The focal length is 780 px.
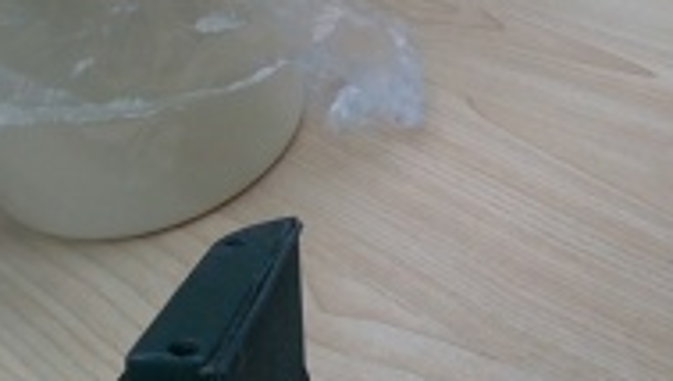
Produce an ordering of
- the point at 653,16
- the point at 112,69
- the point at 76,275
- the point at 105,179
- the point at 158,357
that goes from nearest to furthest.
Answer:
1. the point at 158,357
2. the point at 112,69
3. the point at 105,179
4. the point at 76,275
5. the point at 653,16

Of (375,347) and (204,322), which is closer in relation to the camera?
(204,322)

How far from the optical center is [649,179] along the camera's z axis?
0.845ft

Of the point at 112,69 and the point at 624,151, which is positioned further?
the point at 624,151

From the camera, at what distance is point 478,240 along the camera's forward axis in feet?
0.83

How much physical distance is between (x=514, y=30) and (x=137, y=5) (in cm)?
17.3

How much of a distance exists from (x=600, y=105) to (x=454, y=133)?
57mm

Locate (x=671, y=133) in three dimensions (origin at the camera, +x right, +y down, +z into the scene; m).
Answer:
(0.123, -0.021, 0.271)

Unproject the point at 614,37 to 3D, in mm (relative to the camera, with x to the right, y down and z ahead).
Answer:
(118, -65, 318)

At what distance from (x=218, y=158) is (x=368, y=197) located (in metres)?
0.05

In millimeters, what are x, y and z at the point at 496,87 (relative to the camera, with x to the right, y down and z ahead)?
(65, -42, 309)

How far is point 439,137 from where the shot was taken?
29.3 centimetres

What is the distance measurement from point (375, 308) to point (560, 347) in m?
0.06

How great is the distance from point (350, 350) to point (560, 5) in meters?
0.20

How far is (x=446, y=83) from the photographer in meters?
0.32

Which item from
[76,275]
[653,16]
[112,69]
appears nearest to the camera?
[112,69]

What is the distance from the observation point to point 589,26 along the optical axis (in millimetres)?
326

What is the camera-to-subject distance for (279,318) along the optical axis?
3.54 inches

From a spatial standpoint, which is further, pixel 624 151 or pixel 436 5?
pixel 436 5

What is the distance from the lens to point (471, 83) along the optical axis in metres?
0.31

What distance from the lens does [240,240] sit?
0.10 metres

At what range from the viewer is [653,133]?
0.896ft

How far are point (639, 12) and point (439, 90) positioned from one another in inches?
3.90
